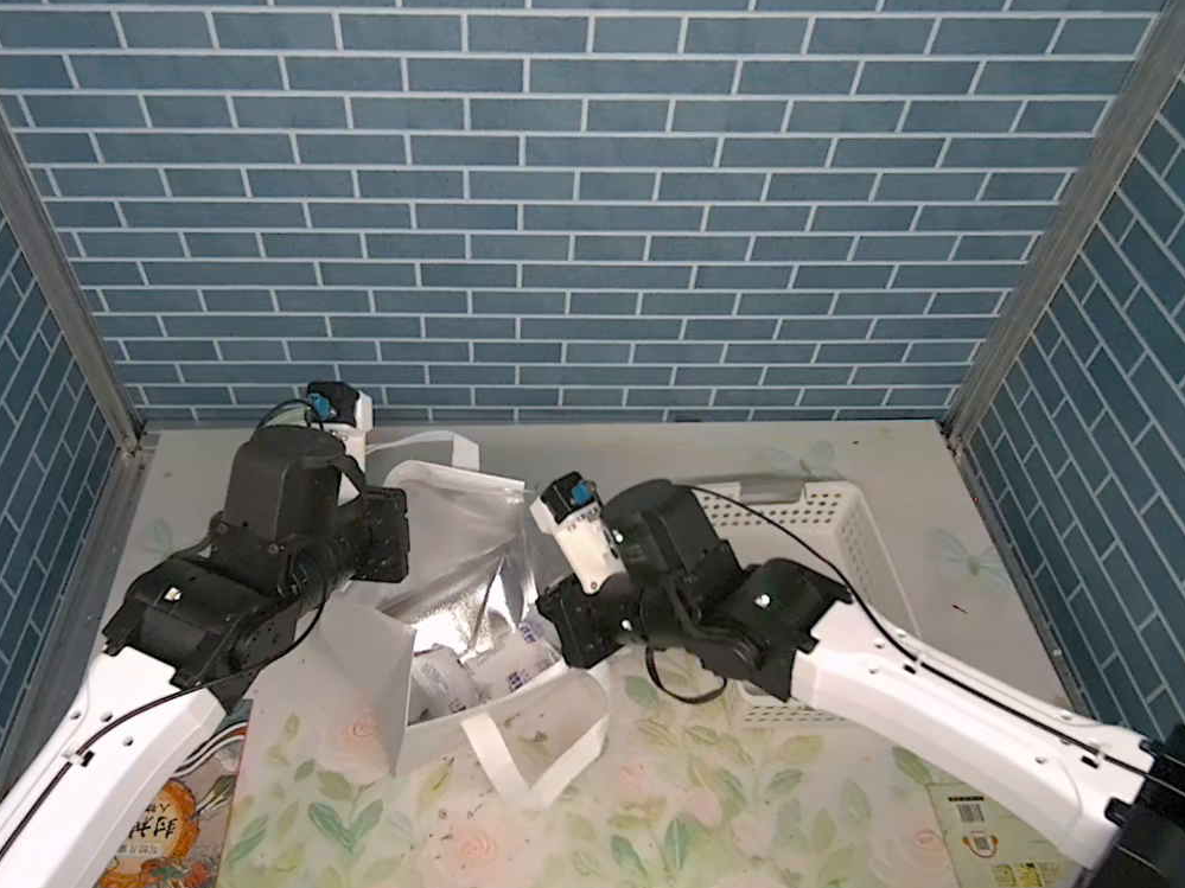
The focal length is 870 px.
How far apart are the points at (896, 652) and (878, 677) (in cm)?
2.1
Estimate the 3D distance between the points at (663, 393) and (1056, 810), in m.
0.849
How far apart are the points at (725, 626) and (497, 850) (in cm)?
42.4
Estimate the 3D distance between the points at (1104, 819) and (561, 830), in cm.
53.7
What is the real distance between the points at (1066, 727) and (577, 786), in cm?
52.5
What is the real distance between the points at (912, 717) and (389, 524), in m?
0.360
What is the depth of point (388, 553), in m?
0.640
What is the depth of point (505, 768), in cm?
73.2
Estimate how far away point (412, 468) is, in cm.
72.9
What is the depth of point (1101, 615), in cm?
99.0
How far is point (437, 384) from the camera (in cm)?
122.5
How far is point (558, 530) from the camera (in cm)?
70.6
